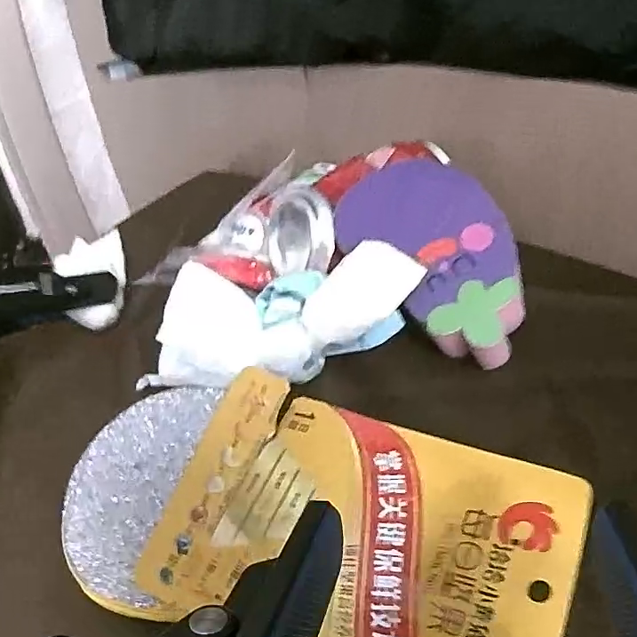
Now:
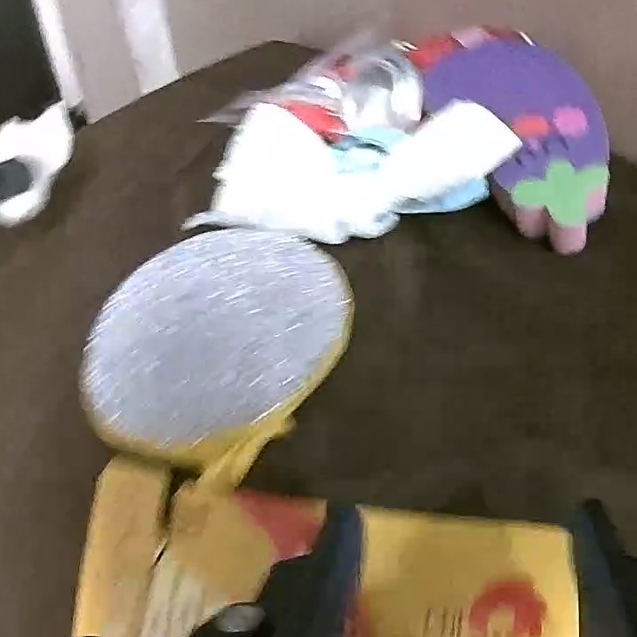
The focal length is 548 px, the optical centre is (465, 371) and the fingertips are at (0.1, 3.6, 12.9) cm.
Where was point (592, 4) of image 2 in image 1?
[492, 98]
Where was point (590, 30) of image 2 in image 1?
[495, 123]
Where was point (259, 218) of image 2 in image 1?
[199, 377]
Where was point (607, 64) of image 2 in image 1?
[516, 154]
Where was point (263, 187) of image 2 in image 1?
[198, 346]
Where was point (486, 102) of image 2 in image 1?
[391, 236]
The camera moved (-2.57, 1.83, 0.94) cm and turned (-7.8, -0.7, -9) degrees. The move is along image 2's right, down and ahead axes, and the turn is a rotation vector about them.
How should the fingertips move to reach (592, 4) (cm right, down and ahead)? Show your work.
Match in image 1: (492, 98)
Lens distortion: too large to triangulate
Depth by eye: about 24.1 cm
Right of the camera: about 6.8 cm
Down from the camera: about -19.8 cm
From the fingertips = (right, down, depth) - fingertips = (6.8, -19.8, 24.1) - (0.1, 3.6, 12.9) = (6.7, -23.4, 11.2) cm
Between the fingers? no
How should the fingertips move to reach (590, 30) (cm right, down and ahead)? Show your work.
Match in image 1: (495, 123)
Lens distortion: too large to triangulate
Depth by eye: about 25.2 cm
Right of the camera: about 6.9 cm
Down from the camera: about -18.7 cm
From the fingertips = (right, down, depth) - fingertips = (6.9, -18.7, 25.2) - (0.1, 3.6, 12.9) = (6.8, -22.3, 12.3) cm
Between the fingers? no
